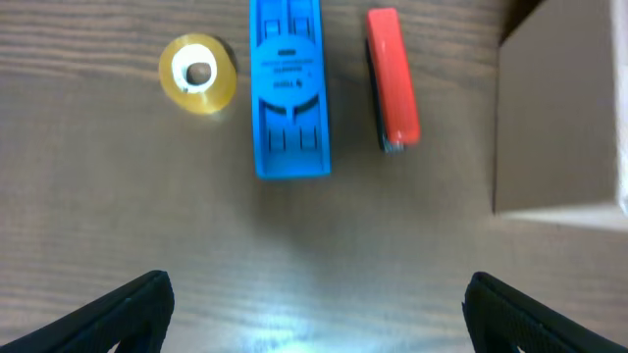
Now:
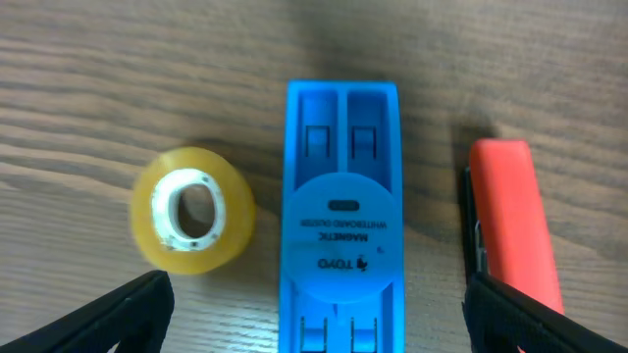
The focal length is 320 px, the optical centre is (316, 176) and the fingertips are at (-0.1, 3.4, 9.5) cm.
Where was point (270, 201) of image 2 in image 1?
[246, 70]
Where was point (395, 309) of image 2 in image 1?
[321, 111]
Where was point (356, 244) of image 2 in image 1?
[295, 72]
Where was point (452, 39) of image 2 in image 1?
out of view
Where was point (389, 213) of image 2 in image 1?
[314, 54]
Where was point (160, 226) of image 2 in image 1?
[178, 80]
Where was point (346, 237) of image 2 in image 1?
[289, 69]
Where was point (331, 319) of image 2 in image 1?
[287, 128]
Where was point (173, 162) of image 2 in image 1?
[183, 41]
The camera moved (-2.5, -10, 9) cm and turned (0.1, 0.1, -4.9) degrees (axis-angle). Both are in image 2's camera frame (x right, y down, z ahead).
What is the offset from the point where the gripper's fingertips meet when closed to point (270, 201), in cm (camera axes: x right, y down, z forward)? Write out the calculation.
Same point in image 1: (246, 70)
Lens distortion: small
Without the rotation = (246, 70) rotated by (-0.1, -0.1, 4.9) degrees = (255, 65)
Parallax in y = 65 - 201 = -136 px
Pixels from centre = 65 - 176 = -111 px
Depth = (focal length · move down - pixels from centre · move ahead) / parallax = (320 · (-10) - (-111) · 9) / (-136) = (-3200 - (-999)) / (-136) = -2201 / (-136) = 16.2 cm
Right of the camera = (x - centre x) · depth / focal length = (270 - 316) · 16.2 / 320 = -2.3 cm
Down from the camera = (y - centre y) · depth / focal length = (201 - 176) · 16.2 / 320 = 1.3 cm
Offset = (right, down, depth) - fingertips = (-2.3, 1.3, 16.2) - (-0.1, 3.4, 9.5) = (-2.2, -2.1, 6.7) cm
Would the fingertips close on that exact spot? no
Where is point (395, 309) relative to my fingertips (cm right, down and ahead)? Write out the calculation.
Same point in image 1: (321, 111)
Lens distortion: small
Without the rotation = (321, 111) rotated by (-0.1, -0.1, 4.9) degrees = (326, 112)
Parallax in y = 112 - 309 = -197 px
Pixels from centre = 112 - 176 = -64 px
Depth = (focal length · move down - pixels from centre · move ahead) / parallax = (320 · (-10) - (-64) · 9) / (-197) = (-3200 - (-576)) / (-197) = -2624 / (-197) = 13.3 cm
Right of the camera = (x - centre x) · depth / focal length = (395 - 316) · 13.3 / 320 = 3.3 cm
Down from the camera = (y - centre y) · depth / focal length = (309 - 176) · 13.3 / 320 = 5.5 cm
Offset = (right, down, depth) - fingertips = (3.3, 5.5, 13.3) - (-0.1, 3.4, 9.5) = (3.4, 2.1, 3.8) cm
Would the fingertips close on that exact spot? no
